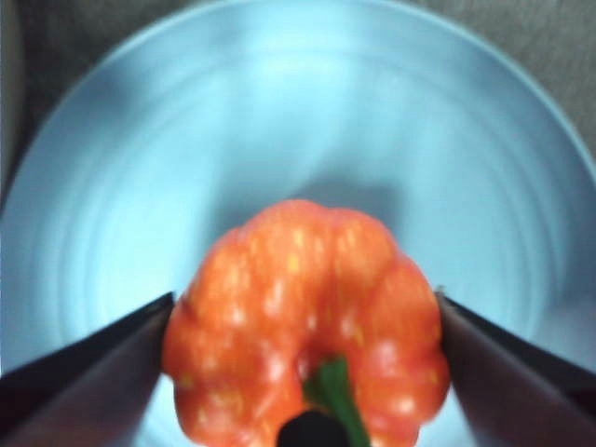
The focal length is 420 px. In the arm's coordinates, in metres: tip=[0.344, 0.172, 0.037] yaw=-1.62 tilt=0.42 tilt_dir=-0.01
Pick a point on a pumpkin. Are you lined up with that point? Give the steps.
Pumpkin: pixel (307, 321)
Going straight down, the gripper lands at: (305, 303)
Offset right in the image ≈ 0.001 m
Offset up in the image ≈ 0.000 m
Image right, in the arm's axes = (cos(yaw), sin(yaw)) = (cos(-1.62), sin(-1.62)) = (-0.049, -0.999)
Image up, in the arm's axes = (-sin(yaw), cos(yaw)) = (0.999, -0.049)
Move = offset right × image right + offset up × image up = 0.001 × (-0.049, -0.999) + 0.000 × (0.999, -0.049) = (0.000, -0.001) m
Goal = tip + move = (0.344, 0.172) + (0.000, -0.001) = (0.344, 0.171) m
Distance to move = √(0.000² + (-0.001)²) = 0.001 m
Lined up (within 0.02 m)? 0.001 < 0.02, so yes
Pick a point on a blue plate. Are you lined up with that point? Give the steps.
Blue plate: pixel (280, 122)
Going straight down, the gripper lands at: (305, 303)
Offset right in the image ≈ -0.010 m
Offset up in the image ≈ 0.065 m
Image right, in the arm's axes = (cos(yaw), sin(yaw)) = (cos(-1.62), sin(-1.62)) = (-0.049, -0.999)
Image up, in the arm's axes = (-sin(yaw), cos(yaw)) = (0.999, -0.049)
Move = offset right × image right + offset up × image up = -0.010 × (-0.049, -0.999) + 0.065 × (0.999, -0.049) = (0.065, 0.007) m
Goal = tip + move = (0.344, 0.172) + (0.065, 0.007) = (0.409, 0.179) m
Distance to move = √(0.065² + 0.007²) = 0.065 m
Lined up (within 0.02 m)? 0.065 ≥ 0.02, so no
